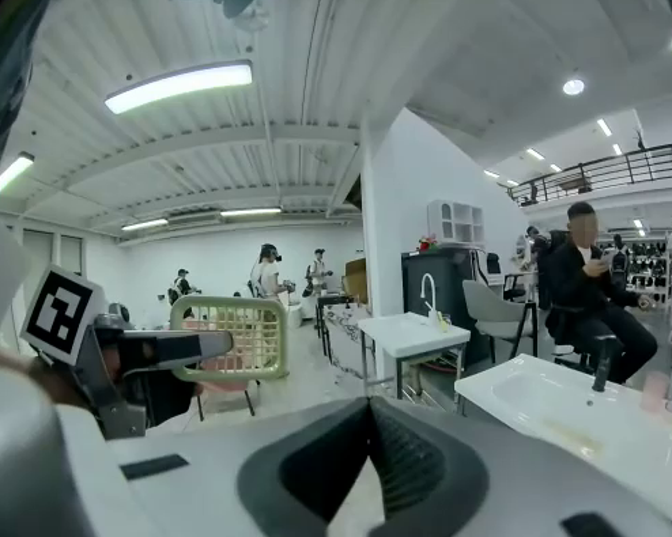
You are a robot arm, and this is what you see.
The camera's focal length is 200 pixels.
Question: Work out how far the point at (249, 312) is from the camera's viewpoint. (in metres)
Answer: 0.222 metres.

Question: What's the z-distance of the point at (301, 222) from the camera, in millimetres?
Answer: The depth is 4690 millimetres.

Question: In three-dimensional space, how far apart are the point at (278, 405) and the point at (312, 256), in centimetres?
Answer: About 349.3 centimetres apart.

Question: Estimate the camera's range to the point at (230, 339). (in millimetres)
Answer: 200 millimetres from the camera.

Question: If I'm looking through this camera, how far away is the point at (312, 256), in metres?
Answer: 4.826 metres.

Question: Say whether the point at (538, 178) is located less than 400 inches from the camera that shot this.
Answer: yes

